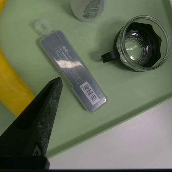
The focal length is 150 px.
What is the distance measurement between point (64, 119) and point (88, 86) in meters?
0.06

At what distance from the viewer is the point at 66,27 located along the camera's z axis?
235mm

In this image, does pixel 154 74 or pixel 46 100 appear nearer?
pixel 46 100

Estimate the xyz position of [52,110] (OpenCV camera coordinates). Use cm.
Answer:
(-2.1, 1.6, 10.3)

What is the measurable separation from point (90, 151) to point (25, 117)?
183 mm

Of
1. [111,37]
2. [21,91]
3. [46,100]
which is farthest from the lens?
[111,37]

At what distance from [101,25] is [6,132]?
0.21 m

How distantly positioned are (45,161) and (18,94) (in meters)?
0.15

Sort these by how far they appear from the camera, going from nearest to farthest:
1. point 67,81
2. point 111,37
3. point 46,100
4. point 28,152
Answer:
point 28,152
point 46,100
point 67,81
point 111,37

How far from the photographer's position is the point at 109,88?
0.804ft

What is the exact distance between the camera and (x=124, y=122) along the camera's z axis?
252 mm

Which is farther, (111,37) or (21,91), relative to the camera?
(111,37)

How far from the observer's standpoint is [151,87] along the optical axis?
25.6cm

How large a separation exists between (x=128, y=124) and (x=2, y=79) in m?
0.19

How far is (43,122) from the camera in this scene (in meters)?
0.09

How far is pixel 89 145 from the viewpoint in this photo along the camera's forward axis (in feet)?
0.80

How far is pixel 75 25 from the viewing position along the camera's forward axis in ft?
0.78

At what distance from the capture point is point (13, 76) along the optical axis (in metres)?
0.20

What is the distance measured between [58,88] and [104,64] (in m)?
0.14

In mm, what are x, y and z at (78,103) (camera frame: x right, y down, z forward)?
(-11, 26, 238)

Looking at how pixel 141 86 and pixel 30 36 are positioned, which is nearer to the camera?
pixel 30 36

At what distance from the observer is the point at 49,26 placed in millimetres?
231

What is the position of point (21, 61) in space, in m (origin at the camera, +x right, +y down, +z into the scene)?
(-0.088, -0.034, 0.226)
